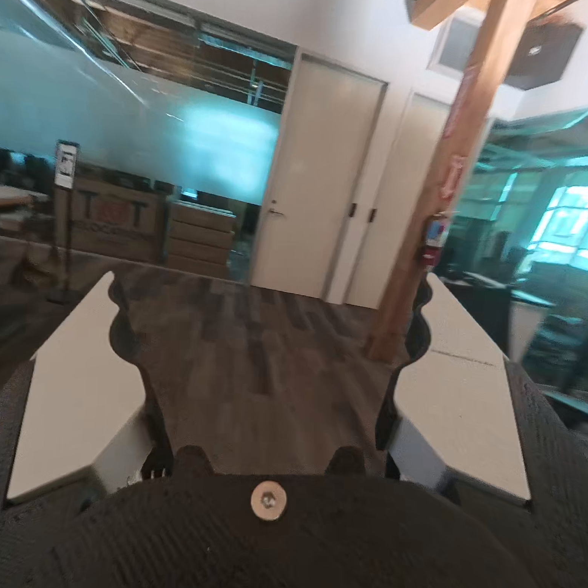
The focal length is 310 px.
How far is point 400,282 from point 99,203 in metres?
3.086

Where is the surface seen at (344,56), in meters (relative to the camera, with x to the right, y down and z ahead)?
(0.470, -2.290, 2.933)

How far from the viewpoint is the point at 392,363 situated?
2647 mm

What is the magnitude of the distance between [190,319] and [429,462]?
2.503 meters

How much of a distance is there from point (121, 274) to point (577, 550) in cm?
336.2

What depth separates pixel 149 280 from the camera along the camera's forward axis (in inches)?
115.90

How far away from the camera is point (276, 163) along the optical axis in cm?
314.9

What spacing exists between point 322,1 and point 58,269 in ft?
10.427

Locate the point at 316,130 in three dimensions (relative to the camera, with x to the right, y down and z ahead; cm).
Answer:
(21.5, -171.5, 318.3)

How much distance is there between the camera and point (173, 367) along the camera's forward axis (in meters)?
1.772

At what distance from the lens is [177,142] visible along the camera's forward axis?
2986mm

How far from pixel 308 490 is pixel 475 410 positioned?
0.044 m

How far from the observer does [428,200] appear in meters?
2.208

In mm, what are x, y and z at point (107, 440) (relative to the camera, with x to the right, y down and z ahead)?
(-39, 30, 61)

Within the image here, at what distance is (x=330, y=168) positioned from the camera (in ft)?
10.963

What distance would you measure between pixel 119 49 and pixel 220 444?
3.433 metres

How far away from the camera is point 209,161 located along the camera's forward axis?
3.109 metres

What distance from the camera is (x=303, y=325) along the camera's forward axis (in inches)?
114.64
